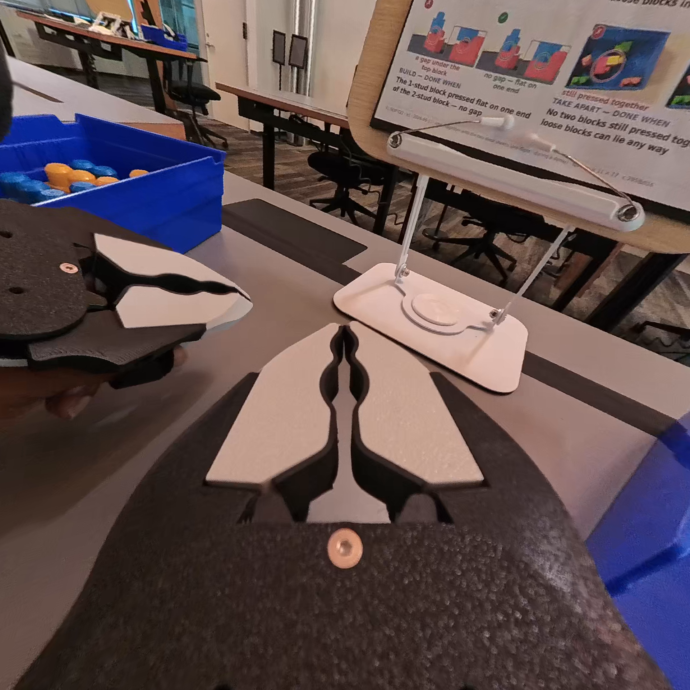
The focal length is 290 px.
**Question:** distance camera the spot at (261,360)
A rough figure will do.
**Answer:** 26 cm

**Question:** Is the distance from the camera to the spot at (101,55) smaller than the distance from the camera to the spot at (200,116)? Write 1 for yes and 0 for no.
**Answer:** 1

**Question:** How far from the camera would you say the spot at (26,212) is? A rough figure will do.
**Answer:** 13 cm

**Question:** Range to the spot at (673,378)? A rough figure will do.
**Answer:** 37 cm

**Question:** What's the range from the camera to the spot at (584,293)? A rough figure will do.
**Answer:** 232 cm

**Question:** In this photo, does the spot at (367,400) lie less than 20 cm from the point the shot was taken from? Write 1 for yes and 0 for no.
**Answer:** 1

